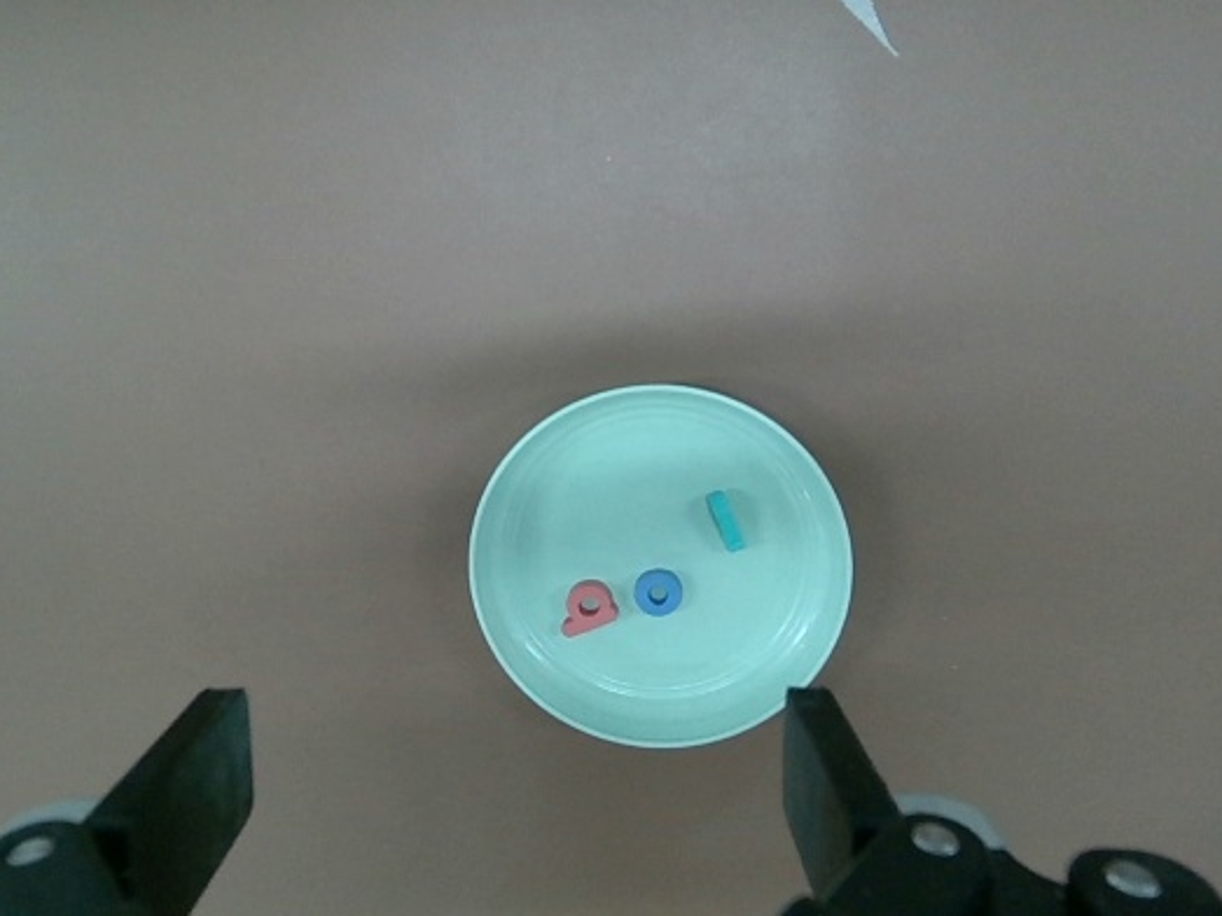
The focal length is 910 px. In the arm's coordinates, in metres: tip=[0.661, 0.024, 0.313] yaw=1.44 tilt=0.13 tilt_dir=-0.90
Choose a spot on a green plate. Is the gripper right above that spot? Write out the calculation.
Green plate: pixel (599, 494)
Spot straight below the gripper: (612, 373)
Gap right in the picture ≈ -0.008 m
Gap up in the picture ≈ -0.065 m
Picture right, in the arm's axes = (cos(yaw), sin(yaw)) = (cos(1.44), sin(1.44)) = (0.130, 0.991)
Picture up, in the arm's axes = (-sin(yaw), cos(yaw)) = (-0.991, 0.130)
Move = gap right × picture right + gap up × picture up = -0.008 × (0.130, 0.991) + (-0.065) × (-0.991, 0.130) = (0.063, -0.016) m
New position = tip + move = (0.661, 0.024) + (0.063, -0.016) = (0.724, 0.008) m
Length of the move = √(0.063² + (-0.016)²) = 0.065 m
Lined up (within 0.02 m)? 0.065 ≥ 0.02, so no
